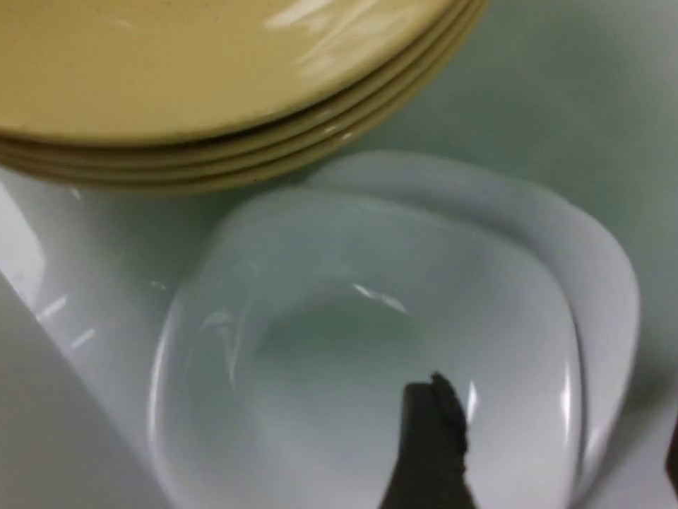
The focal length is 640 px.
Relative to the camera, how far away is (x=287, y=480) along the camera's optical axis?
0.751ft

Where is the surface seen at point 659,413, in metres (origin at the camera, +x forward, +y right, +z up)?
(0.256, 0.126, -0.063)

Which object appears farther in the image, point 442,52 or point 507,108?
point 507,108

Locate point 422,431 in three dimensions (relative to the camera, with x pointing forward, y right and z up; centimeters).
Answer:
(9.5, 1.2, -2.6)

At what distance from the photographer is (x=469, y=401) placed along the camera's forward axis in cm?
23.2

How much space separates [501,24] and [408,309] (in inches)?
6.04

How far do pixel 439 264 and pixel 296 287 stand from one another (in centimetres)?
5.4

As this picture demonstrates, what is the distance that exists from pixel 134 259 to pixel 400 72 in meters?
0.15

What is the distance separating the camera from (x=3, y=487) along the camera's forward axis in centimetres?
25.1

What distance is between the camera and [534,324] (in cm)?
22.6

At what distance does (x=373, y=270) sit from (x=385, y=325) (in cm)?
2.2

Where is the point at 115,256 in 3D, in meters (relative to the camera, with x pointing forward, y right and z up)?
(0.283, -0.099, -0.001)

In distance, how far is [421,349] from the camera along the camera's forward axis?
0.24m

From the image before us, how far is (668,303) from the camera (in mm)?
272

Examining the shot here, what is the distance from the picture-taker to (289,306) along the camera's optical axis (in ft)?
0.78

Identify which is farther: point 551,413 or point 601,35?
point 601,35

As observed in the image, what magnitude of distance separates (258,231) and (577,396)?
0.420 ft

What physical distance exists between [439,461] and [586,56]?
0.868 ft

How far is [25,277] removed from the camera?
28.2 cm

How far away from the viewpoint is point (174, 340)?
0.737ft
